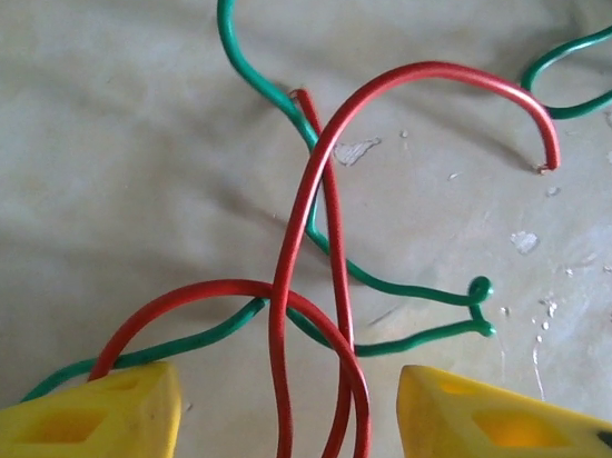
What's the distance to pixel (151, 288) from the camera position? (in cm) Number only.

9.9

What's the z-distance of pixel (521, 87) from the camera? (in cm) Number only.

11.7

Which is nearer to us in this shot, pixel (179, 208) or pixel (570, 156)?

pixel (179, 208)

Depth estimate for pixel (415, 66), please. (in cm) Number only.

10.9

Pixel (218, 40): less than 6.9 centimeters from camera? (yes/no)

No

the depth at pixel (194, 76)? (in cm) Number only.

10.1

